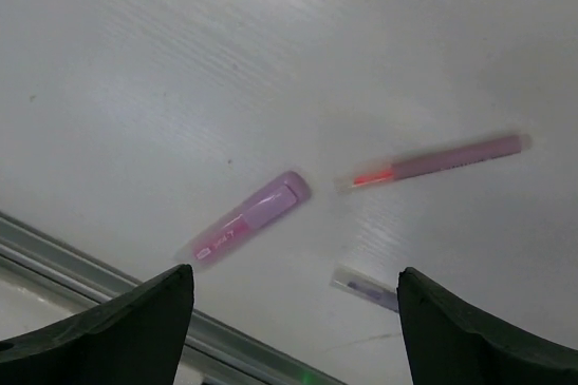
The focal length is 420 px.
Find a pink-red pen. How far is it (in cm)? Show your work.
Location: (439, 162)
Edges: (337, 184), (527, 140)
Apparent size = sqrt((527 - 337)^2 + (184 - 140)^2) = 195 px
Actual size: about 11.9 cm
Distance = focal length * actual size / apparent size = 420 * 11.9 / 195 = 25.6 cm
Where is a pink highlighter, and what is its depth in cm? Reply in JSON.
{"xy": [246, 220], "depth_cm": 29.0}
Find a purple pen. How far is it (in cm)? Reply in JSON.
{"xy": [365, 286], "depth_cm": 31.0}
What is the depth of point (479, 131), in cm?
24.9
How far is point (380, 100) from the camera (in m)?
0.250
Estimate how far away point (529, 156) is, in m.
0.250
